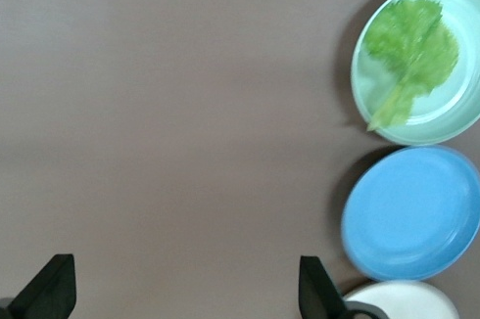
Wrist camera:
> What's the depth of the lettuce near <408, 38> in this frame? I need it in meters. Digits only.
0.450
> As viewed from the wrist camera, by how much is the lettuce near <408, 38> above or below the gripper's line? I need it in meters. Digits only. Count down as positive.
-0.150
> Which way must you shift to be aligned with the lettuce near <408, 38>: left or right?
right
